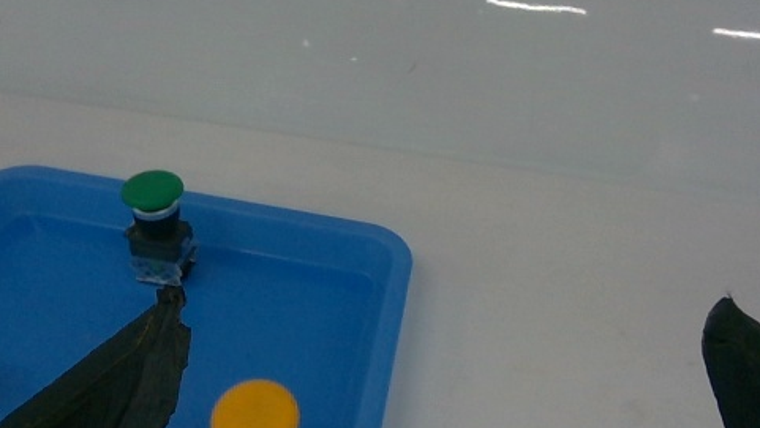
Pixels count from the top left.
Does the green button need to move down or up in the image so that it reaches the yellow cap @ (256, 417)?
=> down
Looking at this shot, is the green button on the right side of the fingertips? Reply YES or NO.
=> NO
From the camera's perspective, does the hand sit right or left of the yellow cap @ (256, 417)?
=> right
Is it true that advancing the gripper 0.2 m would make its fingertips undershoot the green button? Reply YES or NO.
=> YES
